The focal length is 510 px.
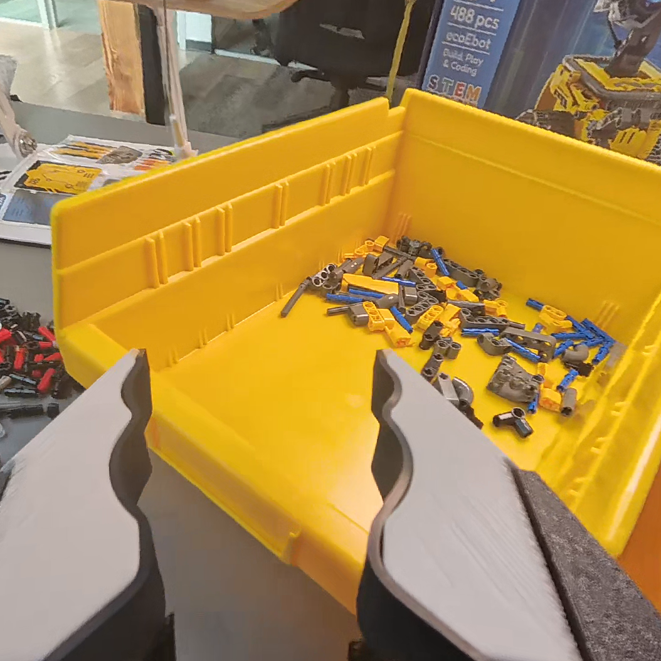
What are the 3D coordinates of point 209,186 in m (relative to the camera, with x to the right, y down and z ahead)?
(-0.061, -0.069, 0.255)

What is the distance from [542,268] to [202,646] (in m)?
0.32

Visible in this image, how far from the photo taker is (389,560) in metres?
0.07

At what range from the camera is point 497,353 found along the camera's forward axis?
1.072ft

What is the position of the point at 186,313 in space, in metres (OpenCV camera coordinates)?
(-0.079, -0.008, 0.269)

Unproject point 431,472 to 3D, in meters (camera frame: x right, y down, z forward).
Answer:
(0.017, 0.026, 0.091)

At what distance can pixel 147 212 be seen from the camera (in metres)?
0.23

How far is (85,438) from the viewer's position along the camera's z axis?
3.56 inches

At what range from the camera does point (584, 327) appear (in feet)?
1.20

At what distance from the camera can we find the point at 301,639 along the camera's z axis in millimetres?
176

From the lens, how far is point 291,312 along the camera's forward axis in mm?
329

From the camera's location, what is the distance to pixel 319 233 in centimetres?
35.1

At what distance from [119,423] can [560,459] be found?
21.8 cm

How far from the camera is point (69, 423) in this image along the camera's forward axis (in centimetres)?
9.4
